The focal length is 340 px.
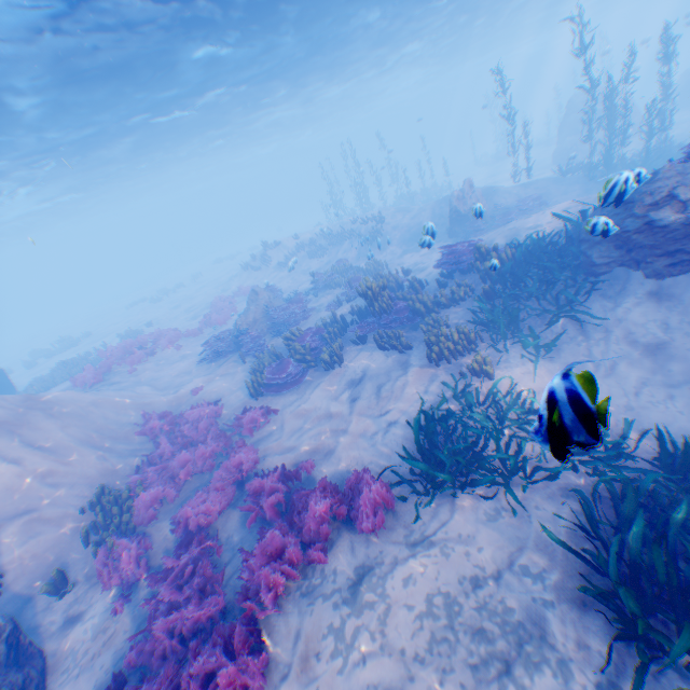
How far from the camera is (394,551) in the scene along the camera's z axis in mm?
5480

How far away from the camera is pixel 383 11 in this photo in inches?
811

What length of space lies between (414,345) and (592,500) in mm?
6320

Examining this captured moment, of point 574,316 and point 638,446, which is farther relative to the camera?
point 574,316

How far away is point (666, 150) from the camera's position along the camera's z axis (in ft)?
59.9

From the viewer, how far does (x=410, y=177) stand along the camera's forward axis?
6469 centimetres

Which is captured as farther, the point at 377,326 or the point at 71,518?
the point at 377,326

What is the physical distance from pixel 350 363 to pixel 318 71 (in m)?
27.5

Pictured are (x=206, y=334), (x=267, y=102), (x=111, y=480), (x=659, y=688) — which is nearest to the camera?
(x=659, y=688)

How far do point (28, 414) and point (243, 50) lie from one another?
20.1 metres

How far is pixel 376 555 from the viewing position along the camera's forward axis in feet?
18.0

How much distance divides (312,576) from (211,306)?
23.0 meters

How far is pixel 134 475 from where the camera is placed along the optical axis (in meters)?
9.09

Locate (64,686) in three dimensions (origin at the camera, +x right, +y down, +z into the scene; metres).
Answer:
(-4.70, 5.71, 5.77)

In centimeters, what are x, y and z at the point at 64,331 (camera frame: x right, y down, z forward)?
(-3500, -168, 4300)

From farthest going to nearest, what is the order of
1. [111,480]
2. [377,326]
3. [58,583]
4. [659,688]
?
[377,326]
[111,480]
[58,583]
[659,688]

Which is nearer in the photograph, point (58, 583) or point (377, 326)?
point (58, 583)

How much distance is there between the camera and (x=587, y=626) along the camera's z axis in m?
3.99

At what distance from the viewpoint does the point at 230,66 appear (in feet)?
65.2

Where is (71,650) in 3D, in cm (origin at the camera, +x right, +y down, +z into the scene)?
(-499, 558, 629)

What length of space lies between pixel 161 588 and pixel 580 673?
6190mm

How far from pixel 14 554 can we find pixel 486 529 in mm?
9681

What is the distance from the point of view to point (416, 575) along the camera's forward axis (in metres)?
5.01
